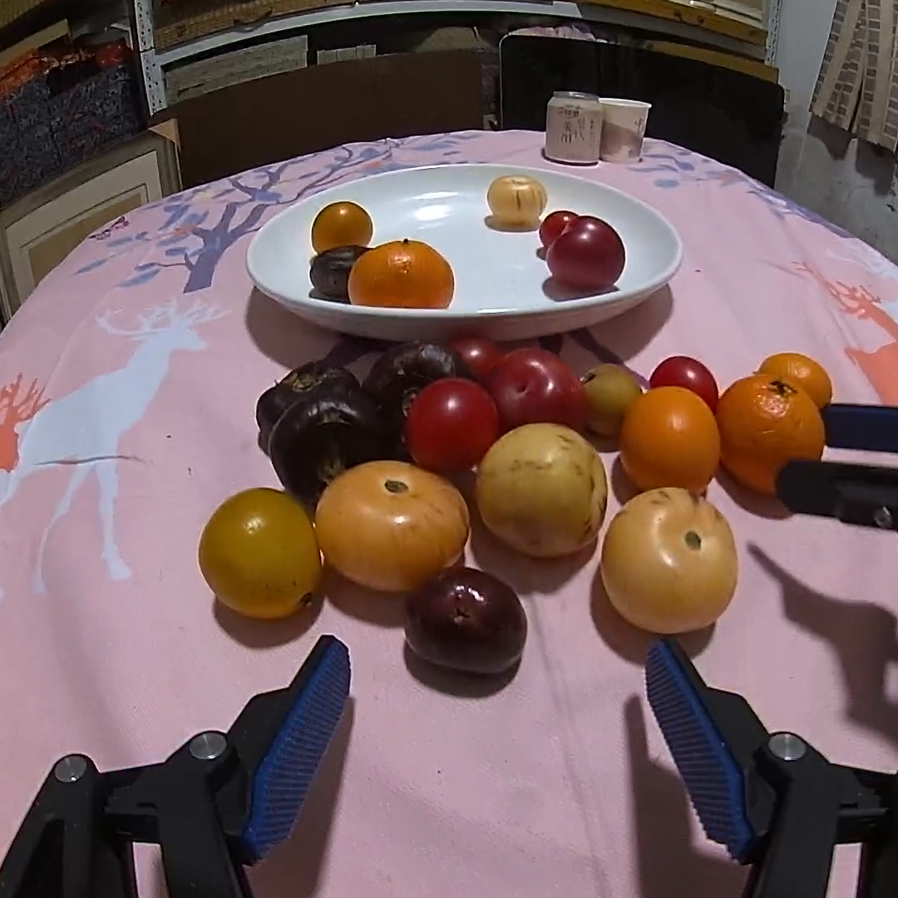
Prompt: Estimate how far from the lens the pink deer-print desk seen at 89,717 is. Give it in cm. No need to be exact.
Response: 11cm

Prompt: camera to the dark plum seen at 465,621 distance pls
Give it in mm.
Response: 121mm

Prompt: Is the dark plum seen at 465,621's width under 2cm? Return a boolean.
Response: false

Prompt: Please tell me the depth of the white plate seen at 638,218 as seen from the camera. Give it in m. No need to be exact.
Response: 0.29m

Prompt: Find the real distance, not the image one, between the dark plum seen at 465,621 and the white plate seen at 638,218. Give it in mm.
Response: 300mm

